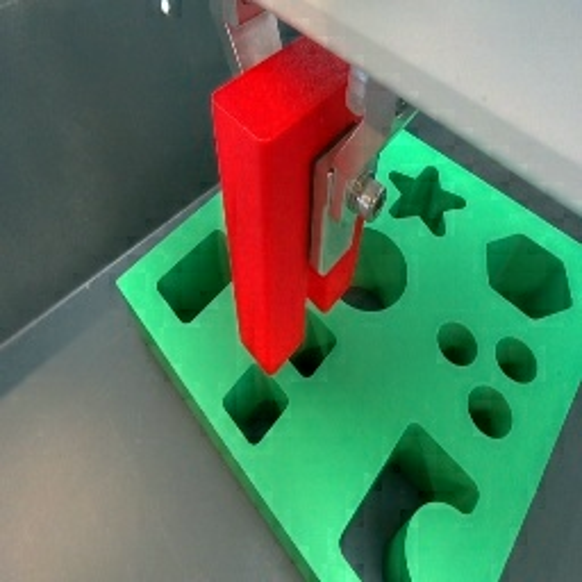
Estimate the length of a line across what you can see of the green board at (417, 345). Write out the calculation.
Physical size ≈ 24.0 cm
Edges: (235, 469), (572, 241)
Size in pixels = √((572 - 235)² + (469 - 241)²) = 407 px
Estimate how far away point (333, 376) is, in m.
0.193
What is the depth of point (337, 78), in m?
0.111
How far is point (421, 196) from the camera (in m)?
0.279
